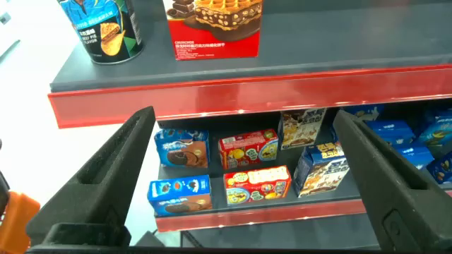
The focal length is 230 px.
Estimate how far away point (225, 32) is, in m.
0.241
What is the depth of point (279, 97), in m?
0.258
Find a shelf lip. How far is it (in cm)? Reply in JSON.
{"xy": [255, 94], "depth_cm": 25.4}
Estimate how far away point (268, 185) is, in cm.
52.0
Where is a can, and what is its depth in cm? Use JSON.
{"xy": [102, 18], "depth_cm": 22.5}
